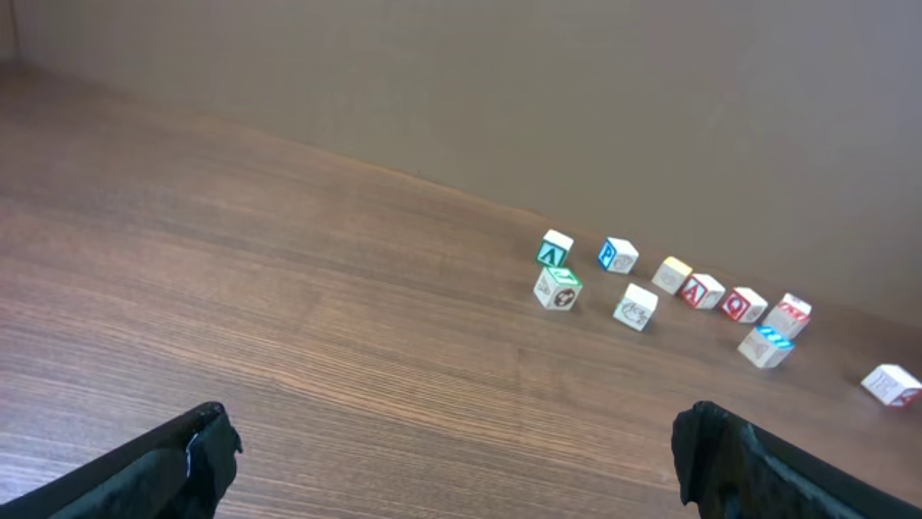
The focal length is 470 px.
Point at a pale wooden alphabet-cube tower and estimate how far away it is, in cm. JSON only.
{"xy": [558, 286], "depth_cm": 43.5}
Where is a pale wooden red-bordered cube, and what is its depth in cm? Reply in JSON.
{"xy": [744, 304], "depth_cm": 53.3}
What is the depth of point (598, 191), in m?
0.613
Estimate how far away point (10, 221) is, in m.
0.334
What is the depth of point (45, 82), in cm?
53.1
